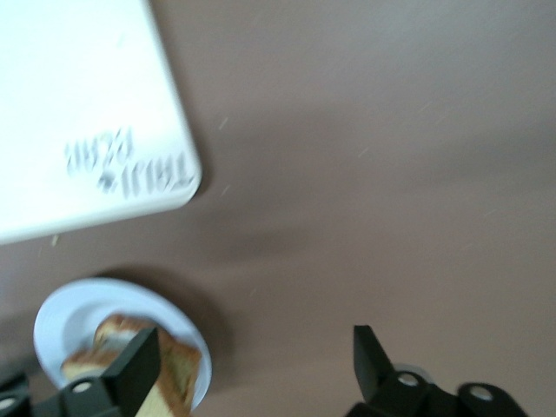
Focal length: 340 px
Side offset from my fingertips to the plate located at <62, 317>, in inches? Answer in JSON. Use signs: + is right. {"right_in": -9.4}
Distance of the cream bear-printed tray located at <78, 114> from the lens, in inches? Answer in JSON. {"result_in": 12.9}
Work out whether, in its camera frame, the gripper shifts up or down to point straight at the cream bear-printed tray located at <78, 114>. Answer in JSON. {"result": "up"}
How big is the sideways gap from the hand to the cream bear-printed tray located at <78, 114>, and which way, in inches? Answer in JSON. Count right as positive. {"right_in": -7.3}
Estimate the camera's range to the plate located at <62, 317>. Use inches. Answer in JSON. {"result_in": 15.2}
